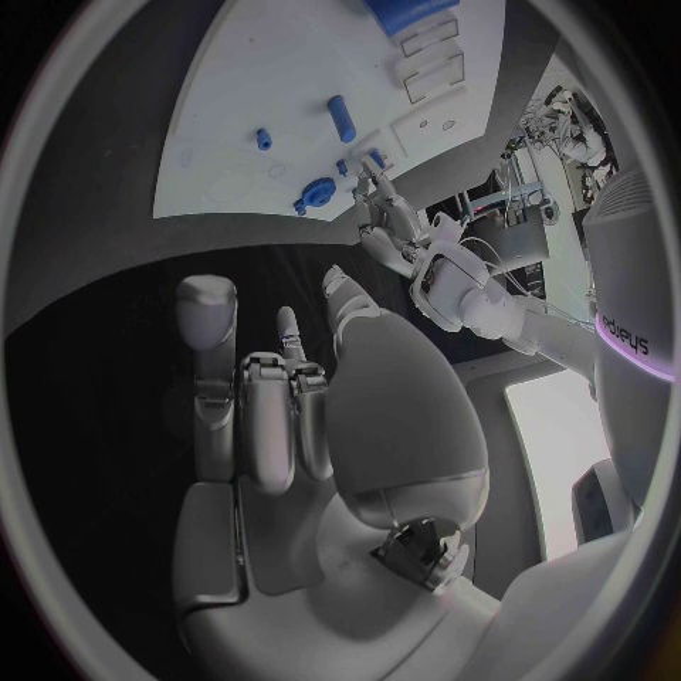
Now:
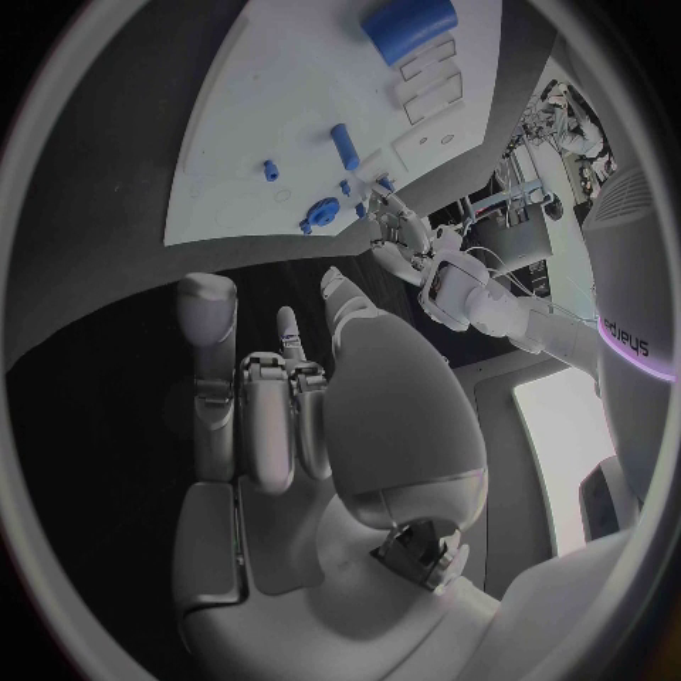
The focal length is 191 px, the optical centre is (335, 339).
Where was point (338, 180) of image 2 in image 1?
[335, 159]
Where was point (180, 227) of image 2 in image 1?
[170, 199]
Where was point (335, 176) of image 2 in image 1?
[332, 154]
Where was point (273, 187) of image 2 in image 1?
[266, 161]
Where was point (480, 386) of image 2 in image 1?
[471, 385]
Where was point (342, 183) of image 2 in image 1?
[339, 163]
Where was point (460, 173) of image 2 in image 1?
[460, 165]
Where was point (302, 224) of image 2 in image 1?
[297, 204]
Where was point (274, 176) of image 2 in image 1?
[267, 145]
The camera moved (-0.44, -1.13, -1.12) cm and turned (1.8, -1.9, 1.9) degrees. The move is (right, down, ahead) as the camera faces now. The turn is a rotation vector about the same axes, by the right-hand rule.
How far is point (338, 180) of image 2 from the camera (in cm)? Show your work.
Match in image 1: (335, 159)
Lens distortion: too large to triangulate
Depth ~ 24.8 cm
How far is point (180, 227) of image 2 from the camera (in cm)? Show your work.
Match in image 1: (170, 199)
Lens distortion: too large to triangulate
Depth ~ 16.3 cm
